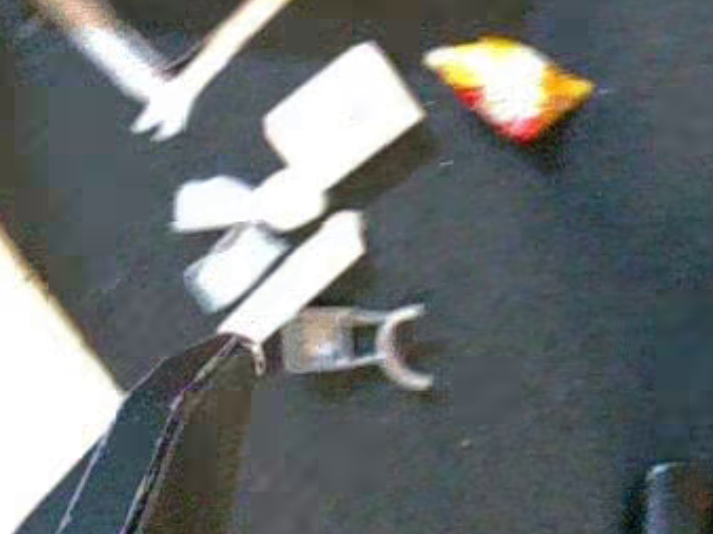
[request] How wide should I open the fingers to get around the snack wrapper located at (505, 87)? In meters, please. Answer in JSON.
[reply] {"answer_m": 0.071}
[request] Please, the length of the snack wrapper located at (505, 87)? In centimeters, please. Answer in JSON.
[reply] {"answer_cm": 12.0}
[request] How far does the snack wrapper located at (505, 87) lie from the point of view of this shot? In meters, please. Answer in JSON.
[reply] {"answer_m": 0.681}
